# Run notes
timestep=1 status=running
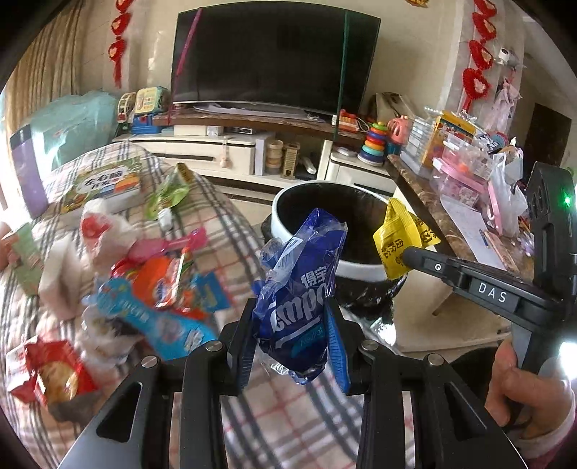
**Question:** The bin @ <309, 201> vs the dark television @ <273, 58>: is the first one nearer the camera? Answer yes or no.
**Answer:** yes

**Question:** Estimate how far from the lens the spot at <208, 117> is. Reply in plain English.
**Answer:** Measured from the camera, the spot at <208, 117> is 0.993 m away.

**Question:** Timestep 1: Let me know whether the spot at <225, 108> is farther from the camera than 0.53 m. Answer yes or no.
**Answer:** yes

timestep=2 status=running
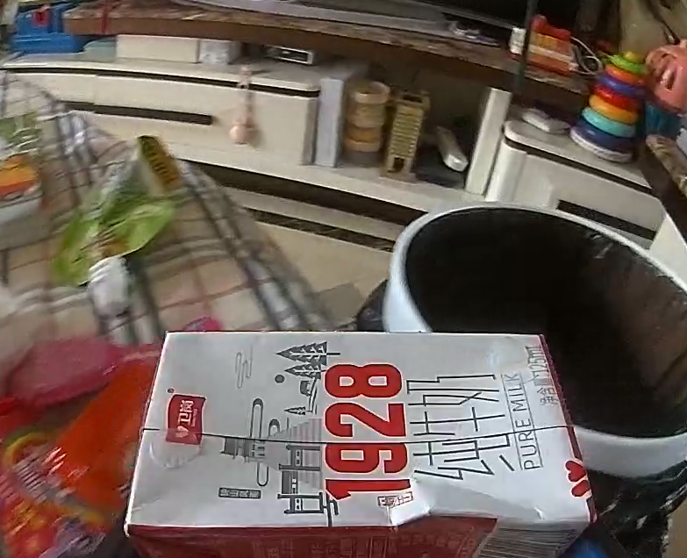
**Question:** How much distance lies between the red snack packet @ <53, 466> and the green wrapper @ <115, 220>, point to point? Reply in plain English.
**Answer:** The distance of the red snack packet @ <53, 466> from the green wrapper @ <115, 220> is about 0.169 m.

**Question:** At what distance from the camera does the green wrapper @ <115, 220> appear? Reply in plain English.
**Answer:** The depth of the green wrapper @ <115, 220> is 0.291 m.

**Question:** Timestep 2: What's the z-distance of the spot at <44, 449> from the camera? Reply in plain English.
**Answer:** The camera sees the spot at <44, 449> at a depth of 0.160 m.

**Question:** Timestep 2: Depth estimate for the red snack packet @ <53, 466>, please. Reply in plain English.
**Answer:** The red snack packet @ <53, 466> lies at roughly 0.154 m from the camera.

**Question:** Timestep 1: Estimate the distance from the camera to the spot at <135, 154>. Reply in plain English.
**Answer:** Looking through the camera, the spot at <135, 154> is about 0.414 m away.

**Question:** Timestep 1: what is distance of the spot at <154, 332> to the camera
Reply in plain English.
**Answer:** The distance between the lens and the spot at <154, 332> is 0.128 m.

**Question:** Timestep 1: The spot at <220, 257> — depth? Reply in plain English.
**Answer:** The range from the camera to the spot at <220, 257> is 0.237 m.

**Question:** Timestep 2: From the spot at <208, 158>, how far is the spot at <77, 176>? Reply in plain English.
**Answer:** Measured point to point, the spot at <208, 158> and the spot at <77, 176> are 0.904 m apart.

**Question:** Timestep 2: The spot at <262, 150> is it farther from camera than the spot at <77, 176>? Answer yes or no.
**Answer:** yes

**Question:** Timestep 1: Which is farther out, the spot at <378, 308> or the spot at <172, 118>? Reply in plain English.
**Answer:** Between the spot at <378, 308> and the spot at <172, 118>, the more distant from the lens is the spot at <172, 118>.

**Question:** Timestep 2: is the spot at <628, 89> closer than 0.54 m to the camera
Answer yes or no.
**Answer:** no

